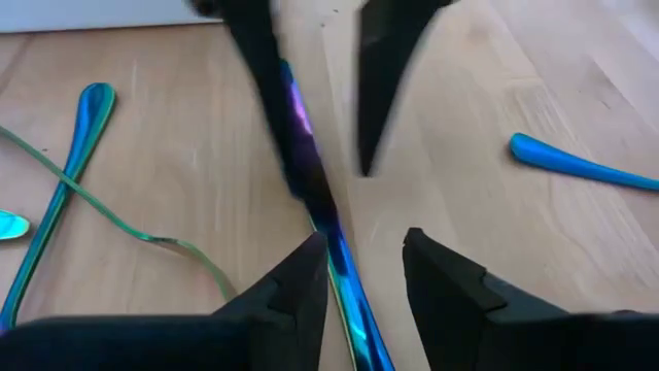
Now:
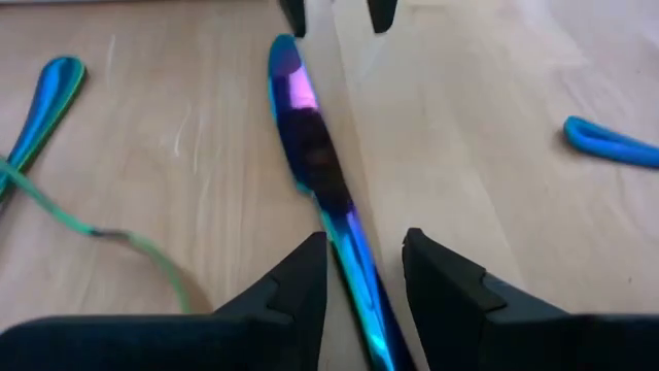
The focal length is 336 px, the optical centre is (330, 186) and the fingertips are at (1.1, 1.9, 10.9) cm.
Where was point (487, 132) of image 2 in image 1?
[447, 147]
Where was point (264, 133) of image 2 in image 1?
[264, 148]
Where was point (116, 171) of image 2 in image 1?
[148, 181]
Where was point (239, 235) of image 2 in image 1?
[247, 235]
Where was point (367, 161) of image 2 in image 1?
[348, 173]
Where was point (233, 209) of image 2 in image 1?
[241, 214]
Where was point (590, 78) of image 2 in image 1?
[538, 97]
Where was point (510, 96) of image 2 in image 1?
[469, 114]
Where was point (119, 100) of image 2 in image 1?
[145, 120]
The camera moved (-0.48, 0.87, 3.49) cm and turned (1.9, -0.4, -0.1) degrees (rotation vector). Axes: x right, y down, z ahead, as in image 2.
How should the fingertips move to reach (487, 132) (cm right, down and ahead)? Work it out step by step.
In image 1: (447, 147)
Lens distortion: small
With the camera's turn undone = (447, 147) rotated by (-1.9, 0.4, 0.1) degrees = (449, 158)
Disparity in x = 449 − 487 = -38 px
Pixels from centre = 449 − 330 = 119 px
Depth = (focal length × move right − pixels from centre × move ahead) / disparity = (336 × (-0.48) − 119 × 3.49) / (-38) = (-161.28 − 415.31) / (-38) = -576.59 / (-38) = 15.2 cm
Right of the camera = (x − centre x) × depth / focal length = (487 − 330) × 15.2 / 336 = 7.1 cm
Down from the camera = (y − centre y) × depth / focal length = (132 − 186) × 15.2 / 336 = -2.4 cm
Offset = (right, down, depth) − fingertips = (7.1, -2.4, 15.2) − (1.1, 1.9, 10.9) = (6.0, -4.3, 4.3) cm
If I closed now, would that point be between the fingertips? no
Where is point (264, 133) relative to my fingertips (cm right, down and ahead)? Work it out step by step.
In image 1: (264, 148)
Lens distortion: small
With the camera's turn undone = (264, 148) rotated by (-1.9, 0.4, 0.1) degrees = (267, 159)
Disparity in y = 159 − 133 = 26 px
Pixels from centre = 159 − 186 = -27 px
Depth = (focal length × move down − pixels from centre × move ahead) / disparity = (336 × 0.87 − (-27) × 3.49) / 26 = (292.32 − (-94.23)) / 26 = 386.55 / 26 = 14.9 cm
Right of the camera = (x − centre x) × depth / focal length = (264 − 330) × 14.9 / 336 = -2.9 cm
Down from the camera = (y − centre y) × depth / focal length = (133 − 186) × 14.9 / 336 = -2.4 cm
Offset = (right, down, depth) − fingertips = (-2.9, -2.4, 14.9) − (1.1, 1.9, 10.9) = (-4.0, -4.3, 4.0) cm
If I closed now, would that point be between the fingertips? no
